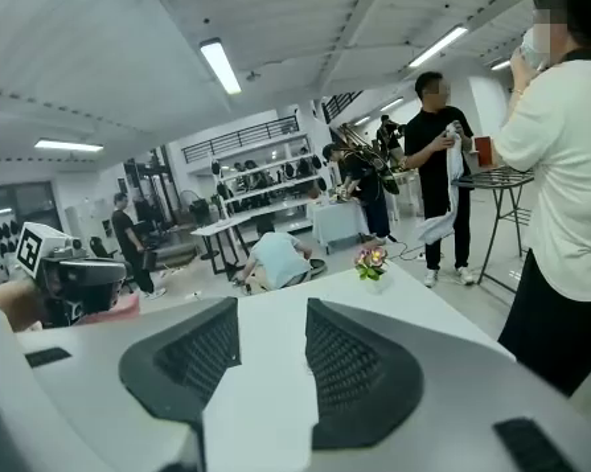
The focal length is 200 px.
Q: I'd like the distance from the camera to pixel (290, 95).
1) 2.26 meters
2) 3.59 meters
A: 2
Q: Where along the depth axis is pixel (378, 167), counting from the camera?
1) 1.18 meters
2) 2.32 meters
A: 2
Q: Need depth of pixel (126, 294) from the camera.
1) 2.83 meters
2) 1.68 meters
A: 1
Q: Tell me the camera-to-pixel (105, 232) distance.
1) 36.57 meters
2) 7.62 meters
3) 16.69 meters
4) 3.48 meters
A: 4
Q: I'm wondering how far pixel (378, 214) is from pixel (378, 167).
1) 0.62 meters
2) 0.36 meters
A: 1
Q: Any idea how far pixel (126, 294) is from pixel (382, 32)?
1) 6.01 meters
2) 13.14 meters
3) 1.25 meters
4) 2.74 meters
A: 1
